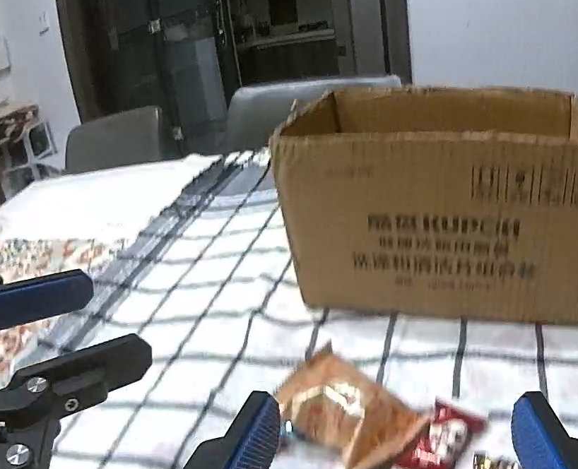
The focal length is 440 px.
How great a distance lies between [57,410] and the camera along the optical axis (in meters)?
0.12

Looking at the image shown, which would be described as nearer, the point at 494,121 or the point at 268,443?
the point at 268,443

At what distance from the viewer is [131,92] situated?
1929 millimetres

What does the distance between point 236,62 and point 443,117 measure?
4.774ft

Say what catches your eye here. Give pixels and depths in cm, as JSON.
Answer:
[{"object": "open cardboard box", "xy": [450, 211], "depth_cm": 26.9}, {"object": "red packet", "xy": [443, 441], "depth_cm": 21.2}, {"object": "orange-brown packet", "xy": [351, 416], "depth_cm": 22.4}]

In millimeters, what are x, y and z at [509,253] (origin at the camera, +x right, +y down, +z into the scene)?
(147, 11, 266)

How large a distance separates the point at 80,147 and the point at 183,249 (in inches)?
28.21

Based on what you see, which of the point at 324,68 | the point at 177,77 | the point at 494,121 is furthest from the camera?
the point at 324,68

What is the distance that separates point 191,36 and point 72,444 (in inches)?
67.56

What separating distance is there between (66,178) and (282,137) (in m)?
0.94

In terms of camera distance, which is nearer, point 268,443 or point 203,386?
point 268,443

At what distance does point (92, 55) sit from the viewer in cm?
189.7

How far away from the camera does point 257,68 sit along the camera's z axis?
3564mm

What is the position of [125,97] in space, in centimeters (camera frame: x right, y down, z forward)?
(-82.3, -66.4, 195.7)

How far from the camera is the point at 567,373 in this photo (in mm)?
244

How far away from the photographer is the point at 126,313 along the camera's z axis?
43.2 cm

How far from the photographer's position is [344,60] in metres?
1.65

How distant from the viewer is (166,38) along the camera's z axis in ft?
5.65
